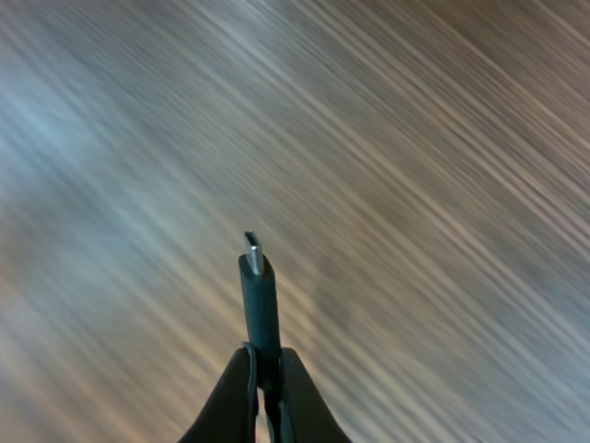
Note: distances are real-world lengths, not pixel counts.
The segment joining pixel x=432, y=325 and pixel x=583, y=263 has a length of 41 millimeters.
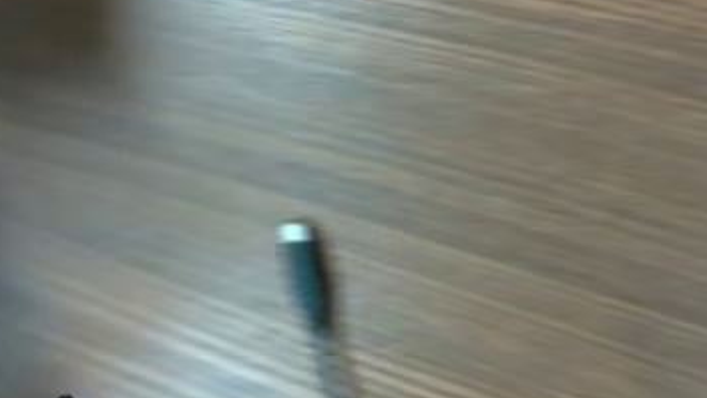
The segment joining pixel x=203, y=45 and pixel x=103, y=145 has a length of 62 millimeters.
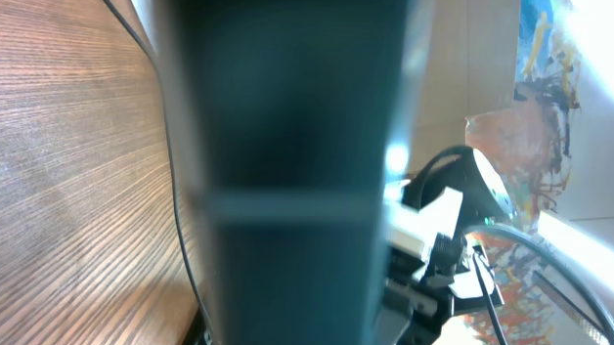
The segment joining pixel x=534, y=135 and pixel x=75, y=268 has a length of 2981 millimeters.
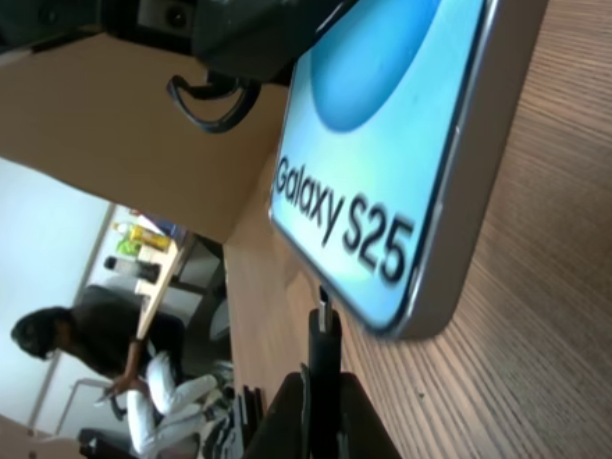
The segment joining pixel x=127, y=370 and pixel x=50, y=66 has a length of 2119 millimeters.
